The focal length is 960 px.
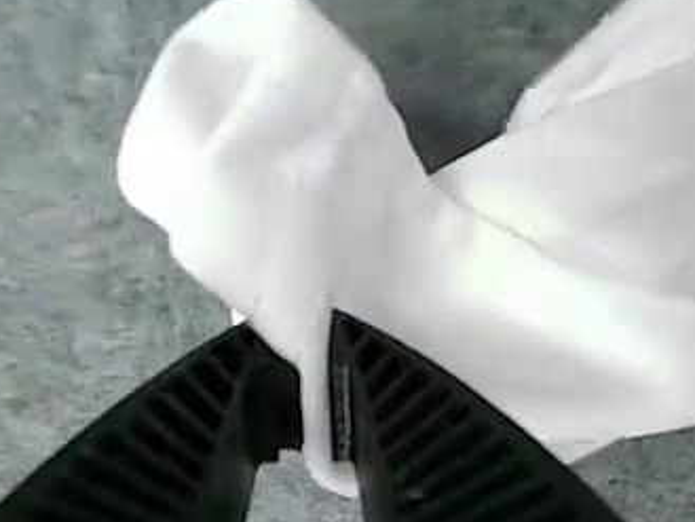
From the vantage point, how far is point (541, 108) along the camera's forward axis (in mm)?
154

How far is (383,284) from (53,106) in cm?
6.6

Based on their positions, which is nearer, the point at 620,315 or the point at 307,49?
the point at 307,49

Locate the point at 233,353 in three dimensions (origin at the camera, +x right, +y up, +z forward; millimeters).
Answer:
(-15, -12, 125)

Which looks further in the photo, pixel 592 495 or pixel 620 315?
pixel 620 315

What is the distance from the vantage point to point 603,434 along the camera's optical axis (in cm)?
17.0

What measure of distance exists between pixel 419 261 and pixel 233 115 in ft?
0.134

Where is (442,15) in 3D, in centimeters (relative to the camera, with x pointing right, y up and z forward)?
(1.6, 4.1, 15.9)

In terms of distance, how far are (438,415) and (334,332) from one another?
0.028 metres

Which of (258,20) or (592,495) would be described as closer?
(592,495)

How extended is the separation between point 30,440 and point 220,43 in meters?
0.107

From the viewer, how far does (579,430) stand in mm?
169

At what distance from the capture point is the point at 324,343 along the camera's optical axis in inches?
5.32

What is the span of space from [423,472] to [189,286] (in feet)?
0.306

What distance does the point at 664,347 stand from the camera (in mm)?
164

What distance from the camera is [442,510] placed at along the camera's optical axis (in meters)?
0.096

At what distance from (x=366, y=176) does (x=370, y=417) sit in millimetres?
44

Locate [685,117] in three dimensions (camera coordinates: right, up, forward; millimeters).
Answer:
(53, 23, 150)

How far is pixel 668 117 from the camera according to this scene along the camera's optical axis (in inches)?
5.90

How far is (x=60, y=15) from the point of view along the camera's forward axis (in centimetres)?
15.9

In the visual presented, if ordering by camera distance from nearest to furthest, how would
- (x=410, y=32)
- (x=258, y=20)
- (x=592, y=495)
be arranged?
(x=592, y=495) < (x=258, y=20) < (x=410, y=32)

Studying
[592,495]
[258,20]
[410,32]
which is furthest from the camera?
[410,32]

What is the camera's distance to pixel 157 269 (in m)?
0.183
